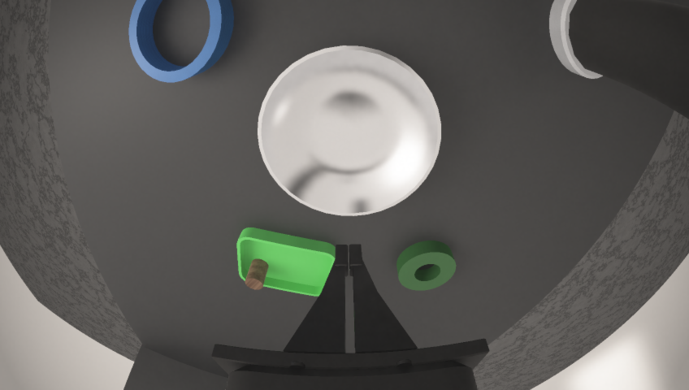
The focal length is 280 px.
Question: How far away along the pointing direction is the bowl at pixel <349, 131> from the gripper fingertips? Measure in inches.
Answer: 4.9 inches from the fingertips.

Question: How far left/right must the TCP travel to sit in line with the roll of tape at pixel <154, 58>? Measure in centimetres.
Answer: About 16.9 centimetres left.

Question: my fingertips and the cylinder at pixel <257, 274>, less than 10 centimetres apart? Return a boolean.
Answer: False

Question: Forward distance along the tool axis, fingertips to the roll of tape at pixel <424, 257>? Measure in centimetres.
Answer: Approx. 10.8 centimetres.

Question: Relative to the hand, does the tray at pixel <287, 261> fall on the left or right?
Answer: Left for the tray at pixel <287, 261>.

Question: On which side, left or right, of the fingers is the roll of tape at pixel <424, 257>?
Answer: That's right.

